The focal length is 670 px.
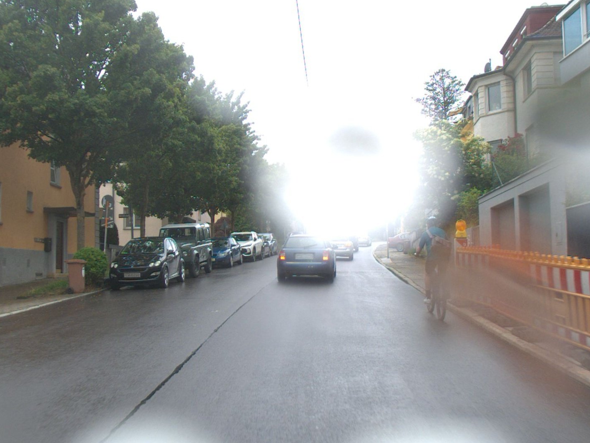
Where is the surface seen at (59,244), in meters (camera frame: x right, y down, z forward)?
(-9.68, 0.89, 27.49)

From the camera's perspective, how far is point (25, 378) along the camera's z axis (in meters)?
7.24

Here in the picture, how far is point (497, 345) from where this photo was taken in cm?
928

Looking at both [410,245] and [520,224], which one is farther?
[410,245]

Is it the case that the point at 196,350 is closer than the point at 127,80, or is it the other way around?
the point at 196,350

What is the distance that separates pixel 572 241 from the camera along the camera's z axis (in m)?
14.1

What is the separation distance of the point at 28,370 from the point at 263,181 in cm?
3641

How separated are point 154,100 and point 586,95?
1633 centimetres

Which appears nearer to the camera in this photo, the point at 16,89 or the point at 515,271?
the point at 515,271

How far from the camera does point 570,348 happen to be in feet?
26.4

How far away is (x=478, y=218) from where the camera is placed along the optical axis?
25.2 meters

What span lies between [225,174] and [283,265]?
15.7 meters

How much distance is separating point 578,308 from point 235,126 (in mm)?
29965

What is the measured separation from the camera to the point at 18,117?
17718 millimetres

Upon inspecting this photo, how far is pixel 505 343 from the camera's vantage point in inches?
374

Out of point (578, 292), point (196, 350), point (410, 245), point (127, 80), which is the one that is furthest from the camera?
point (410, 245)

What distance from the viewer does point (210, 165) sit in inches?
1197

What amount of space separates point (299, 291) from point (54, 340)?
8243mm

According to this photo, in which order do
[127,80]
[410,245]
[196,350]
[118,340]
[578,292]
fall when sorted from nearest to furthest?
[578,292], [196,350], [118,340], [127,80], [410,245]

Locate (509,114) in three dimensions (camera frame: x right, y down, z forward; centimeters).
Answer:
(1153, -549, 3657)

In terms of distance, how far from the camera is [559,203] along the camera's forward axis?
48.4 feet

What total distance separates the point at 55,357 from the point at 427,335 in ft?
17.4

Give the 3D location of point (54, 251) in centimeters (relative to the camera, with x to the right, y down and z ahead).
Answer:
(-957, 112, 2654)
